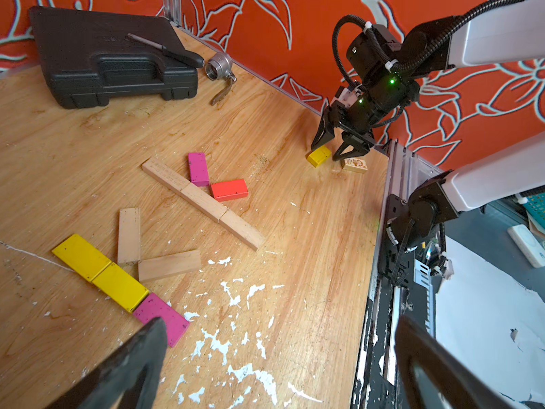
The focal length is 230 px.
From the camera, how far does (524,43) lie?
0.26 metres

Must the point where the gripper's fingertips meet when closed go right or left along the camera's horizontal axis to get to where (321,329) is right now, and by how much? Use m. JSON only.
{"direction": "right", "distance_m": 0.070}

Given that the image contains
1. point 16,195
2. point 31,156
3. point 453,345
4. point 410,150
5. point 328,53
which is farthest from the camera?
point 410,150

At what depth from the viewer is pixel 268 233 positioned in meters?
0.40

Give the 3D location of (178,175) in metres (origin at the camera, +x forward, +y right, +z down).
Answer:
(0.385, -0.155, -0.045)

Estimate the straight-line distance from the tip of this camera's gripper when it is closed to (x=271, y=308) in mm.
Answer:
260

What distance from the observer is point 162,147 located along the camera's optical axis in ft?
1.38

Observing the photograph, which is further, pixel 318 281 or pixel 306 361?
pixel 318 281

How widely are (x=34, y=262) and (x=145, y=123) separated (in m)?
0.26

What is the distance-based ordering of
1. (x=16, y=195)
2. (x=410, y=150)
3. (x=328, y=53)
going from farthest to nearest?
(x=410, y=150) > (x=328, y=53) > (x=16, y=195)

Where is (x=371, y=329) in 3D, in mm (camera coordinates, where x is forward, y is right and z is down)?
(366, 159, 186)

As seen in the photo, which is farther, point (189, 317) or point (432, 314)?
point (432, 314)

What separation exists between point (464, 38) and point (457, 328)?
0.44m

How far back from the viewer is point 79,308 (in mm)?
278

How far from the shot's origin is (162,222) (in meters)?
0.35

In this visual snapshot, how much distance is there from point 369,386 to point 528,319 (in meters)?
0.43

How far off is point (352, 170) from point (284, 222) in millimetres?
232

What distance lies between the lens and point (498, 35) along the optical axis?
26.8cm

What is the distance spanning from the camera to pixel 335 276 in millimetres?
394

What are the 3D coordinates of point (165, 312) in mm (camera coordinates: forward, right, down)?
(286, -130, 121)

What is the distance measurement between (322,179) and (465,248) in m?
0.38

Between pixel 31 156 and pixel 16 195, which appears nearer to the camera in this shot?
pixel 16 195

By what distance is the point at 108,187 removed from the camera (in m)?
0.36

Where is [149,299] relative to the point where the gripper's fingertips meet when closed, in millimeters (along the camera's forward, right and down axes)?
(192, -154, 61)

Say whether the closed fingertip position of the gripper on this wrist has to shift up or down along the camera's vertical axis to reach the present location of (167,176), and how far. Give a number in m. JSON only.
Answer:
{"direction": "up", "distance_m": 0.092}

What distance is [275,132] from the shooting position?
1.742 feet

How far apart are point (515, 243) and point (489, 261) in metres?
0.15
